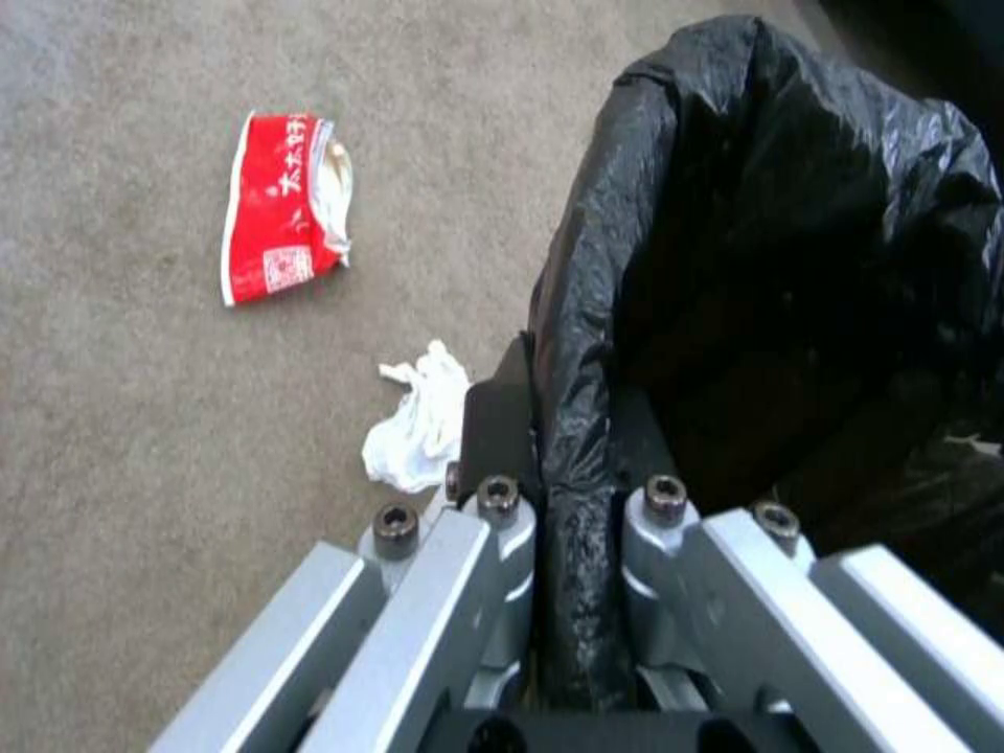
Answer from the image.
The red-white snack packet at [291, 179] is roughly 10 centimeters across.
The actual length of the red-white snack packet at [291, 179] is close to 14 centimeters.
